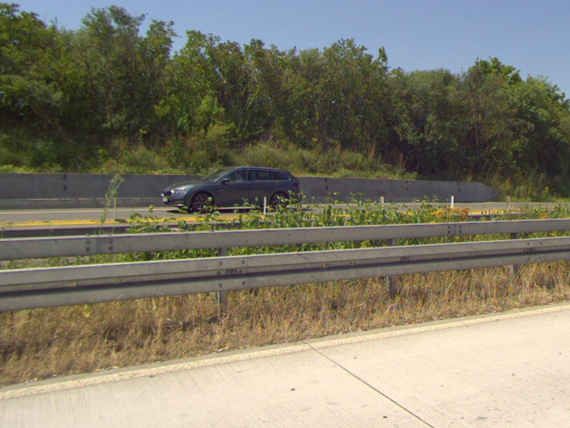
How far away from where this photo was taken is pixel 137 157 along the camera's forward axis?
832 inches

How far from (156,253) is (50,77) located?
16.8 metres

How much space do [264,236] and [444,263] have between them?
84.9 inches

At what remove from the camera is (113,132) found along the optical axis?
2224 cm

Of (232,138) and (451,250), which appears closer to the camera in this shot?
(451,250)

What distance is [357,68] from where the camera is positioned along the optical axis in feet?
93.6

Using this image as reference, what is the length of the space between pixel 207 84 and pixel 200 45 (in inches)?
78.8

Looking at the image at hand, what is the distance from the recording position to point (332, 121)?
27.7 meters

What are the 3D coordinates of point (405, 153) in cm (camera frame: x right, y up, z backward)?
(650, 308, -2900)

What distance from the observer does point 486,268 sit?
756cm

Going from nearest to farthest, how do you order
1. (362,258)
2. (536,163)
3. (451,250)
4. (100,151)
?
1. (362,258)
2. (451,250)
3. (100,151)
4. (536,163)

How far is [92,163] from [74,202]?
151 centimetres

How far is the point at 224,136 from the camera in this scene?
78.0ft

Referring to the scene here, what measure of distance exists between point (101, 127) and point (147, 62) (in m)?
3.72

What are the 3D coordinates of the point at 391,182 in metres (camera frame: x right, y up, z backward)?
(5.17, 1.45, -26.37)

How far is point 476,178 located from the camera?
1235 inches

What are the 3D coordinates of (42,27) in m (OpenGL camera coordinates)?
(-9.11, 6.83, -22.13)

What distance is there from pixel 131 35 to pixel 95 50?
192cm

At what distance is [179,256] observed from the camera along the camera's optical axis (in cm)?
643

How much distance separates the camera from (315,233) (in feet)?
19.6

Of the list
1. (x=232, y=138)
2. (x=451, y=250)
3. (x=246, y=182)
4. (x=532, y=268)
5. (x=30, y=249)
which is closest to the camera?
(x=30, y=249)

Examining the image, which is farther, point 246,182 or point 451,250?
point 246,182
